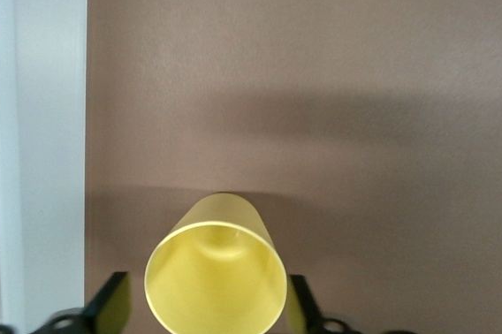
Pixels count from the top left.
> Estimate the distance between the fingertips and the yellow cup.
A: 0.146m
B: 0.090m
B
